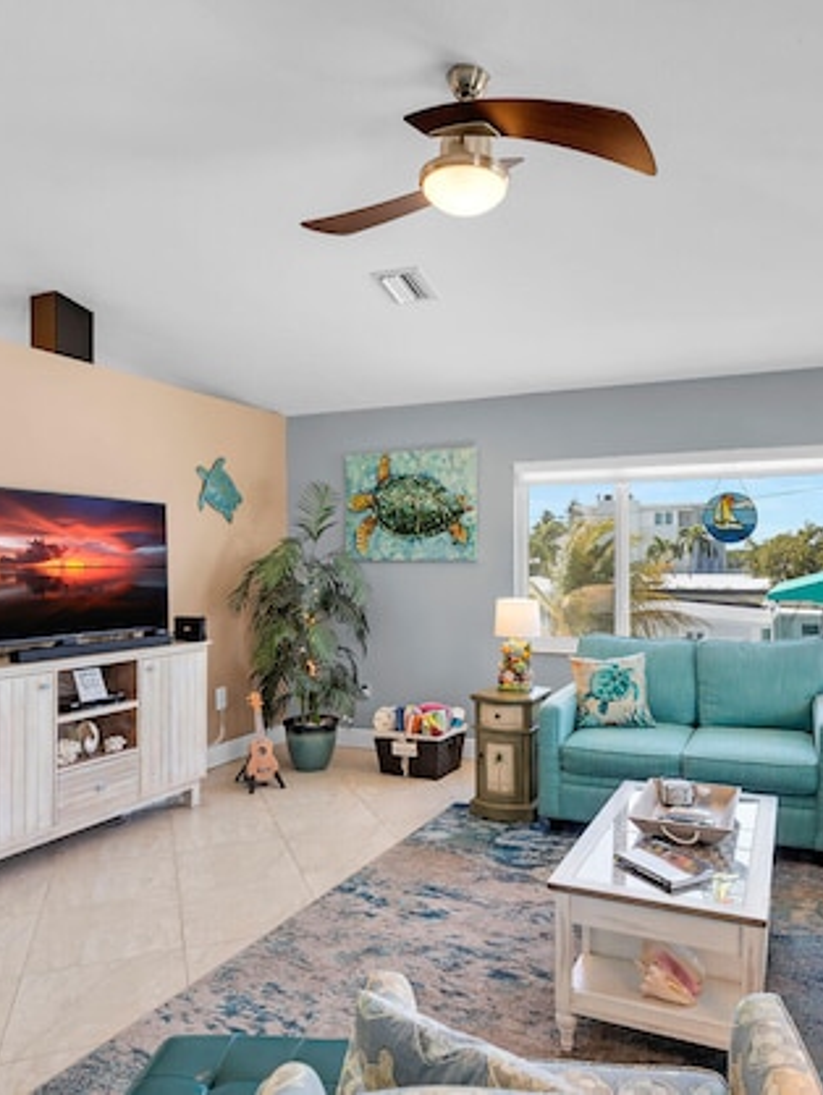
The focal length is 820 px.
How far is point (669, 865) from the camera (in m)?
2.334
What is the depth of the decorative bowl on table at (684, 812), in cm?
273.5
